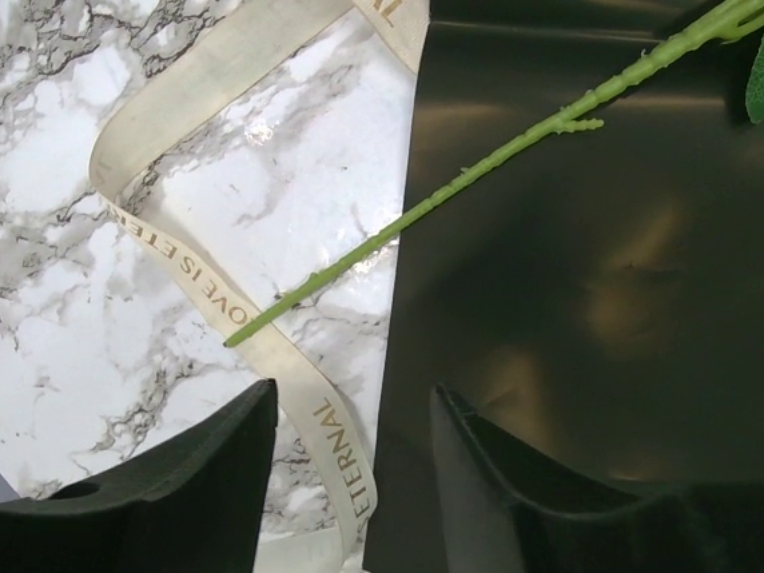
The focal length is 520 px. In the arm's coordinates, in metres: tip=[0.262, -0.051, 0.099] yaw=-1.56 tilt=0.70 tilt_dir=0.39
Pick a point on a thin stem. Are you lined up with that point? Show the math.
Thin stem: pixel (572, 112)
Going straight down, the gripper lands at: (418, 326)
Gap right in the picture ≈ 0.057 m
Gap up in the picture ≈ 0.082 m
Picture right, in the arm's axes = (cos(yaw), sin(yaw)) = (cos(-1.56), sin(-1.56)) = (0.011, -1.000)
Picture up, in the arm's axes = (-sin(yaw), cos(yaw)) = (1.000, 0.011)
Move = gap right × picture right + gap up × picture up = 0.057 × (0.011, -1.000) + 0.082 × (1.000, 0.011) = (0.083, -0.056) m
New position = tip + move = (0.262, -0.051) + (0.083, -0.056) = (0.345, -0.107) m
Length of the move = √(0.083² + (-0.056)²) = 0.100 m
Lined up (within 0.02 m)? 0.100 ≥ 0.02, so no
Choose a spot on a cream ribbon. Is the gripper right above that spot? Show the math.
Cream ribbon: pixel (262, 32)
Going straight down, the gripper lands at: (418, 326)
Gap right in the picture ≈ -0.066 m
Gap up in the picture ≈ 0.121 m
Picture right, in the arm's axes = (cos(yaw), sin(yaw)) = (cos(-1.56), sin(-1.56)) = (0.011, -1.000)
Picture up, in the arm's axes = (-sin(yaw), cos(yaw)) = (1.000, 0.011)
Move = gap right × picture right + gap up × picture up = -0.066 × (0.011, -1.000) + 0.121 × (1.000, 0.011) = (0.120, 0.067) m
New position = tip + move = (0.262, -0.051) + (0.120, 0.067) = (0.382, 0.016) m
Length of the move = √(0.120² + 0.067²) = 0.137 m
Lined up (within 0.02 m)? 0.137 ≥ 0.02, so no
